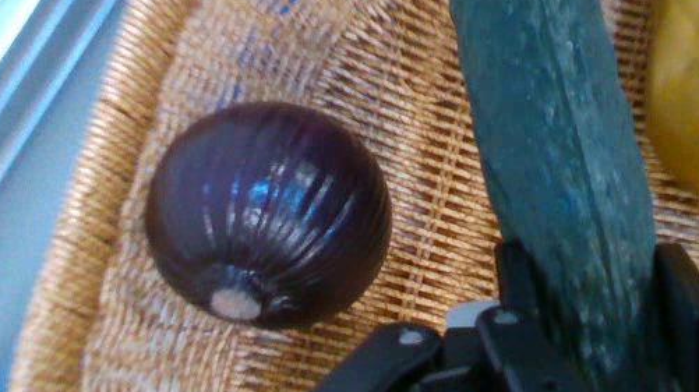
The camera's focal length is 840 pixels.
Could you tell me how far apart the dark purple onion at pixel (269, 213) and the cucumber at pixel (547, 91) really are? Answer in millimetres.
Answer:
~115 mm
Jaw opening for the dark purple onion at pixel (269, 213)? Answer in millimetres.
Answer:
I'd say 77 mm.
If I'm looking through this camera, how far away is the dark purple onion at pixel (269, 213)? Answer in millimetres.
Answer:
I'd estimate 252 mm.
